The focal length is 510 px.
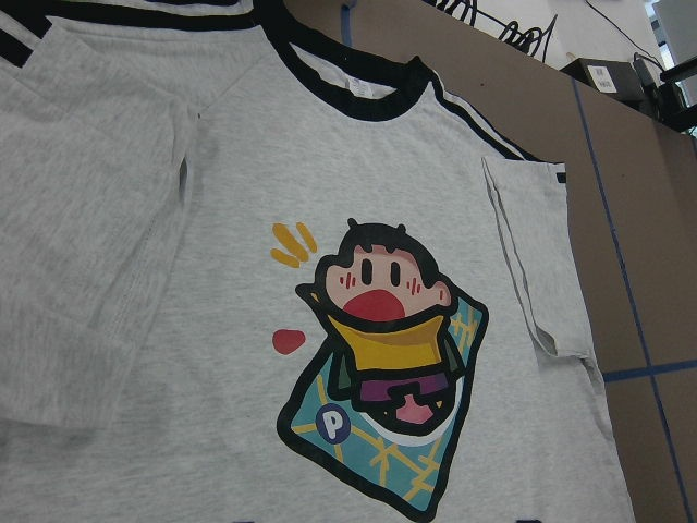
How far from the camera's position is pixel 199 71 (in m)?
0.339

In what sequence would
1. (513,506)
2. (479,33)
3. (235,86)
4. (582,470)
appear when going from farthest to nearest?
(479,33)
(582,470)
(513,506)
(235,86)

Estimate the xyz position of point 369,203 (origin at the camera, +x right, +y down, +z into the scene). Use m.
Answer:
(0.016, -0.048, 0.396)

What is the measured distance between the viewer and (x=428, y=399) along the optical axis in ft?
1.226

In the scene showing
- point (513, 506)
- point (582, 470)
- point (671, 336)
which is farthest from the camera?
point (671, 336)

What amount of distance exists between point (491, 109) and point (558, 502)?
38.9cm

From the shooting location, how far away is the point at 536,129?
594mm

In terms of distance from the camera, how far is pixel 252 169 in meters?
0.341

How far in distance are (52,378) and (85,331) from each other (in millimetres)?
26

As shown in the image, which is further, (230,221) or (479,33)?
(479,33)

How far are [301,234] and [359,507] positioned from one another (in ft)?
0.587

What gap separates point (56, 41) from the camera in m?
0.287

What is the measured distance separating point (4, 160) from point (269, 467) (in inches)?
8.43

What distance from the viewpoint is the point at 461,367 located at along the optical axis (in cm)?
40.3

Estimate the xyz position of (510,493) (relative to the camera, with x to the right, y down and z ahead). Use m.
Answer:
(0.126, 0.179, 0.396)

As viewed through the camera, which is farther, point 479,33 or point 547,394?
point 479,33

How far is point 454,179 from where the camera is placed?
47.0 centimetres

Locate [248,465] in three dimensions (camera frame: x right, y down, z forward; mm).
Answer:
(-56, 112, 281)

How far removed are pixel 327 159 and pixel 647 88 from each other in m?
0.804

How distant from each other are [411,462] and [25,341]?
0.804ft

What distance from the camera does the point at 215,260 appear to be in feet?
1.001

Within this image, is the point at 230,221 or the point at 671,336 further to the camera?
the point at 671,336

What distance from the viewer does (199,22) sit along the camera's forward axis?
0.349m
